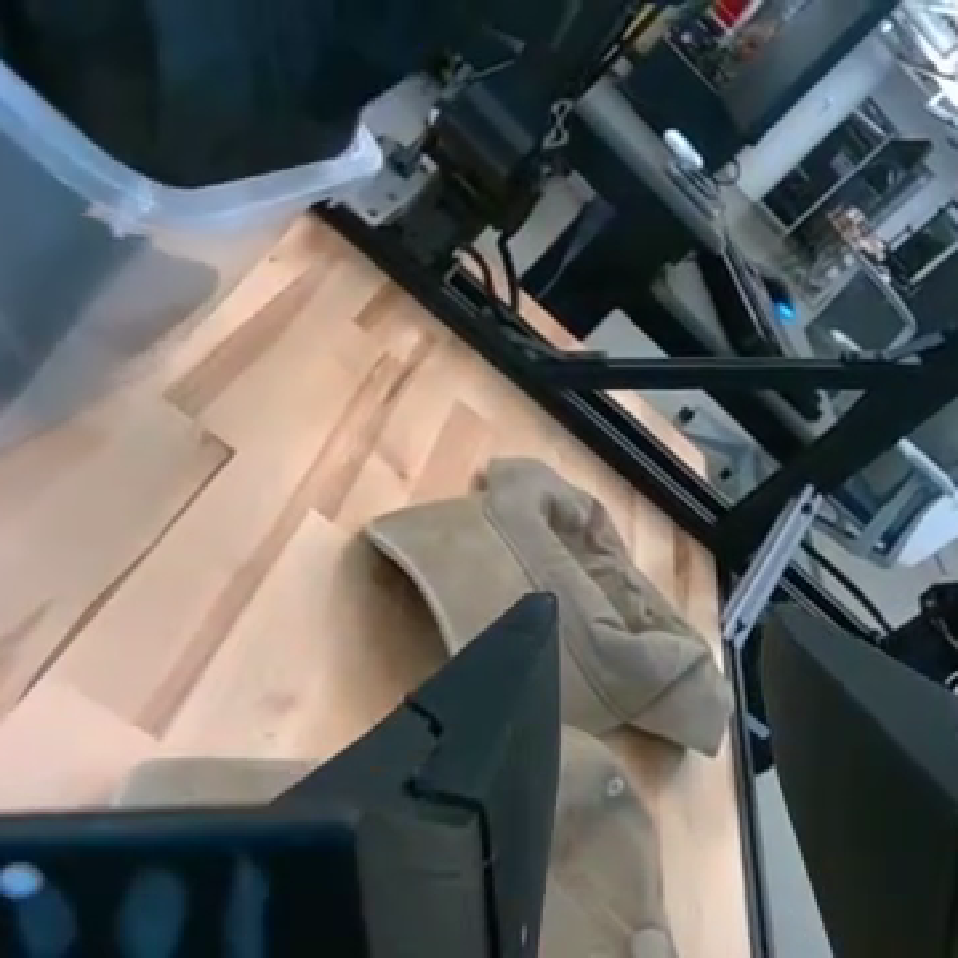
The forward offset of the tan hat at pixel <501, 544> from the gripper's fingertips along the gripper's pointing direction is 0.331 meters.
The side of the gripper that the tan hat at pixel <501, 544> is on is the left.
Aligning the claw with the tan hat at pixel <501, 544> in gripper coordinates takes 0.062 meters to the left and 0.133 meters down.
